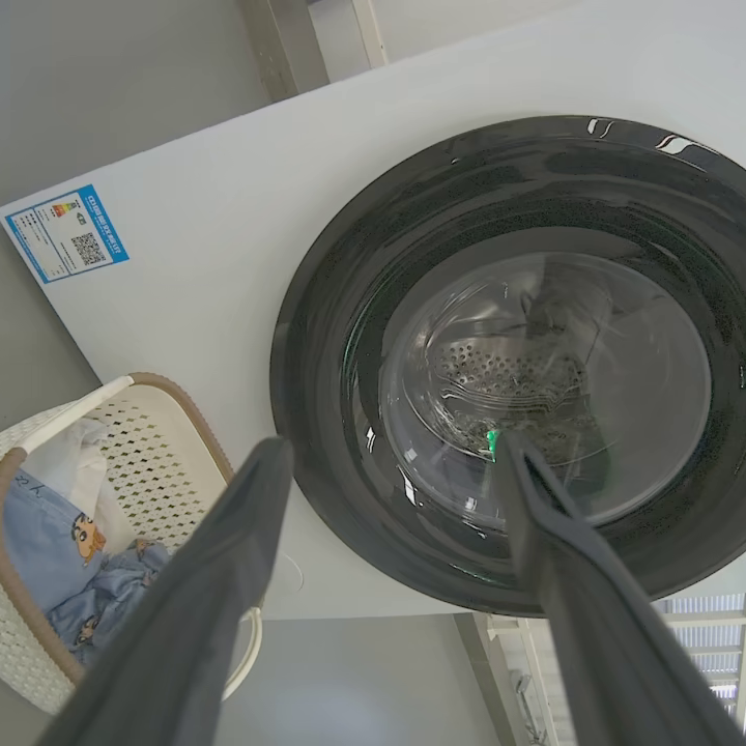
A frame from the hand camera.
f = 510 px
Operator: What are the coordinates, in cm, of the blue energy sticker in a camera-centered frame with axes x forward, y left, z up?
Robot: (44.0, 29.7, 10.9)
